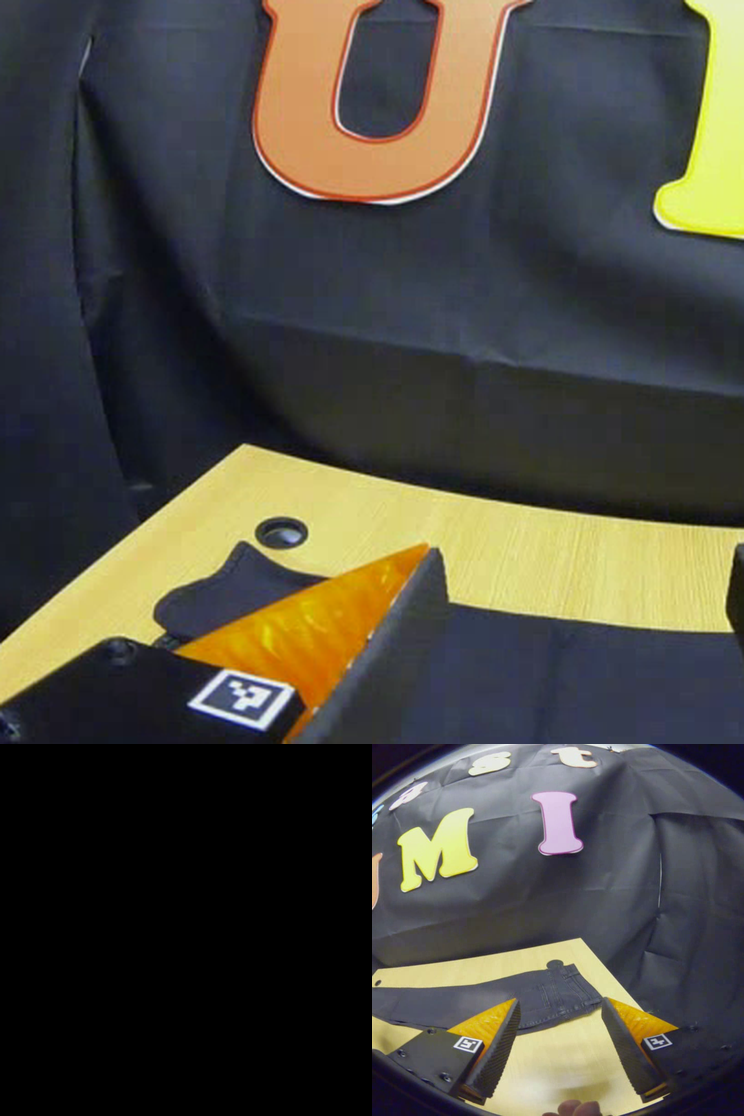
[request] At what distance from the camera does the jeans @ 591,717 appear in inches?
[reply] It's roughly 12.8 inches from the lens.
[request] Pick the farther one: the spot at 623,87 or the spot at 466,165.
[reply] It would be the spot at 466,165.
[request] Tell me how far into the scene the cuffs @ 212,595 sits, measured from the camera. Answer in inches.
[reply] The cuffs @ 212,595 sits about 18.3 inches away.
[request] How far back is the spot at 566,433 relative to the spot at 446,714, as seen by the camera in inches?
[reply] The spot at 566,433 is 8.6 inches farther back.
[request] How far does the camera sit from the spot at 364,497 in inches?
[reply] The camera is 25.0 inches from the spot at 364,497.
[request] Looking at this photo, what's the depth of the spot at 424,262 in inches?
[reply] It's 22.3 inches away.
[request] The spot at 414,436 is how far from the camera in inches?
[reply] The spot at 414,436 sits about 25.2 inches away.
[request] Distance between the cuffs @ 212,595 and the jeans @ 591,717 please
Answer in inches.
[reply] ~12.4 inches
